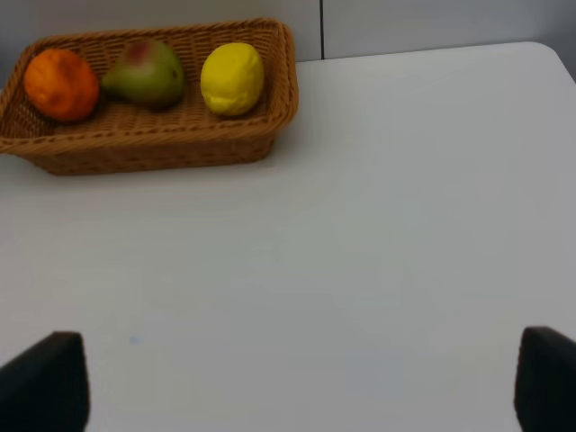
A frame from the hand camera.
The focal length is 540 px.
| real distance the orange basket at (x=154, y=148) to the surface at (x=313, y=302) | 215 millimetres. |
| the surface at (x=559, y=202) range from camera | 486 millimetres. |
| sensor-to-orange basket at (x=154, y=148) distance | 517 millimetres. |
